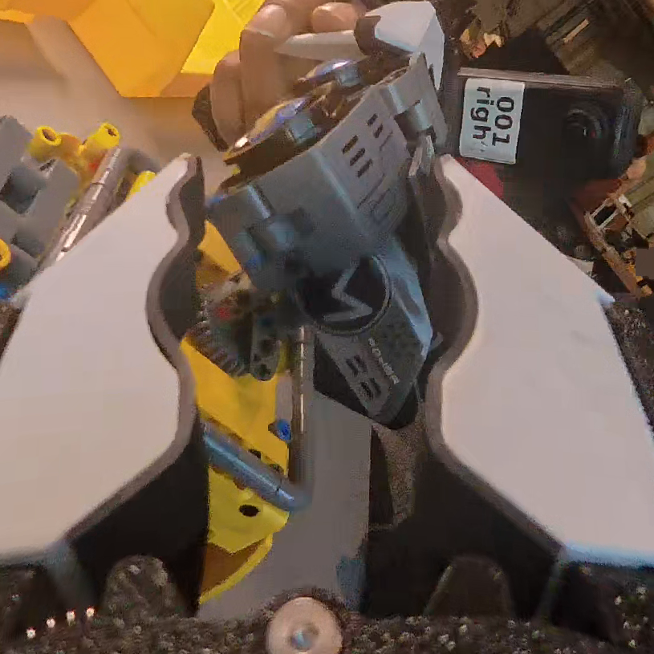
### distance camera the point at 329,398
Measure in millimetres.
That's 458 mm.

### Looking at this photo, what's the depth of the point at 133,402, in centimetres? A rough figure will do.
The depth is 8 cm.

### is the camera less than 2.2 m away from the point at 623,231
No

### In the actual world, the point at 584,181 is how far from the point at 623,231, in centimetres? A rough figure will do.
Around 411 cm.

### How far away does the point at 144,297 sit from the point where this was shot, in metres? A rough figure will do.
Roughly 0.09 m from the viewpoint.

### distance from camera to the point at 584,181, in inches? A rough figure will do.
Maybe 11 in.

